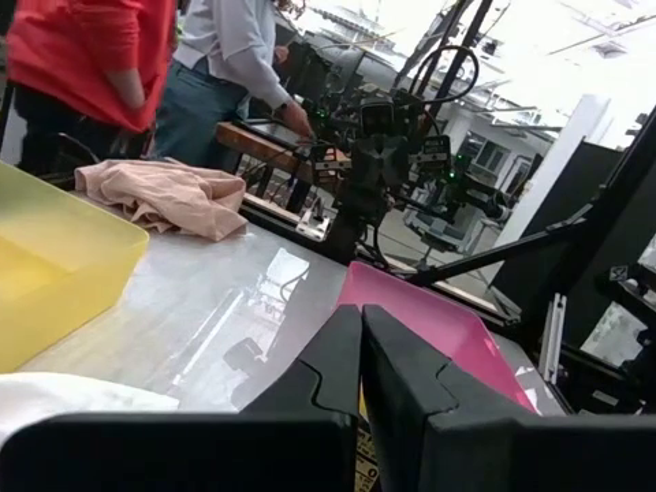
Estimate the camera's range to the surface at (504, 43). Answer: around 430.5cm
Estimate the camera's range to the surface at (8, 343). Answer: around 27.0cm
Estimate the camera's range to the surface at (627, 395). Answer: around 77.9cm
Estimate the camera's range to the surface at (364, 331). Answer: around 9.0cm
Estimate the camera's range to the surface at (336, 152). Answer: around 61.7cm
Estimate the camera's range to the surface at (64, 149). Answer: around 61.5cm
